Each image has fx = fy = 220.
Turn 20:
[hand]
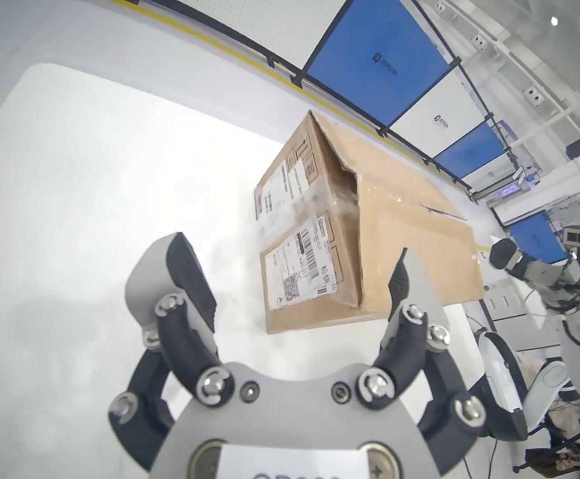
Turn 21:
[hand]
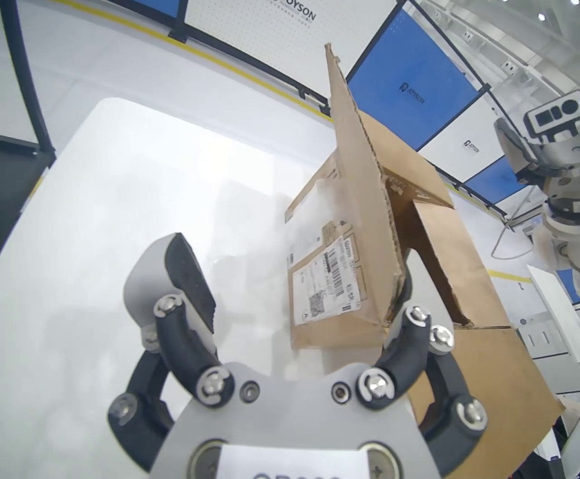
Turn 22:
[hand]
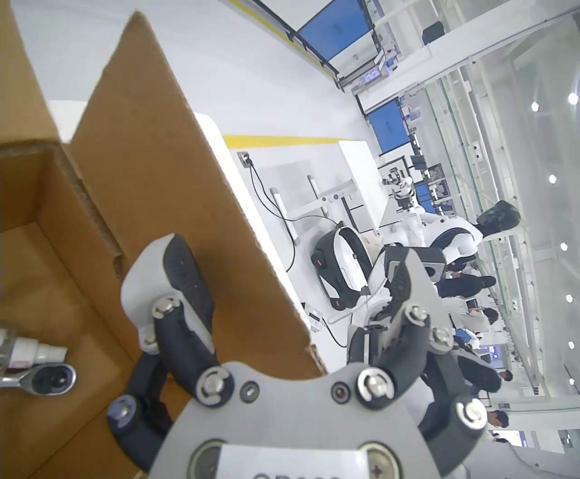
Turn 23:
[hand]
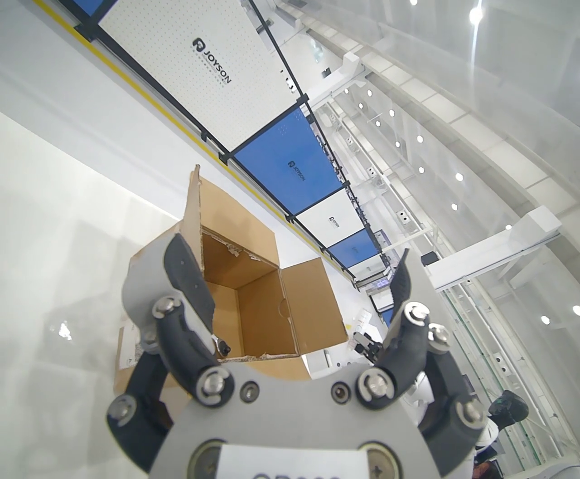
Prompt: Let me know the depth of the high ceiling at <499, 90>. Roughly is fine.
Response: around 12 feet

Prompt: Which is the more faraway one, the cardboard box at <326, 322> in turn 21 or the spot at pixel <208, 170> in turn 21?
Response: the spot at pixel <208, 170> in turn 21

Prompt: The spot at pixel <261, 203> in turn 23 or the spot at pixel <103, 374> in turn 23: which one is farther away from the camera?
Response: the spot at pixel <261, 203> in turn 23

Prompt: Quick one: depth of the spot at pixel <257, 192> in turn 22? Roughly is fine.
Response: around 5 feet

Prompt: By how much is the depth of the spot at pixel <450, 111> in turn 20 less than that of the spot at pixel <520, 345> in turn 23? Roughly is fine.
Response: 7 feet

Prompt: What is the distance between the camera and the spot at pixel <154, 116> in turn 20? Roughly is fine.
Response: around 1 foot

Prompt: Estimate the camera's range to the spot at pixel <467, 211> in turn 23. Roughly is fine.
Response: around 19 feet

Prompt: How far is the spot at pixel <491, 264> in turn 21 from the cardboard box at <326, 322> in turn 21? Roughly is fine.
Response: around 12 feet

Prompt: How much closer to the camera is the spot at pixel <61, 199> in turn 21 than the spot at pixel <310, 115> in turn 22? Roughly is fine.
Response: 9 feet

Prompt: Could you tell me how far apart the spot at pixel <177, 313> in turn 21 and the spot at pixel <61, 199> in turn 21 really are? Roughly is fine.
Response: around 1 foot

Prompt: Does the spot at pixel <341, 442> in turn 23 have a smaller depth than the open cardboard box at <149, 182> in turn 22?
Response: yes

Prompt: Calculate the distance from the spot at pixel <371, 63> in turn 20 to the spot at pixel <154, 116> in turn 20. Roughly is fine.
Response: around 9 feet

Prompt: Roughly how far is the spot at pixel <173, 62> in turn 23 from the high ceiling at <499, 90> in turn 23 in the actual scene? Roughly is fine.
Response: around 18 feet

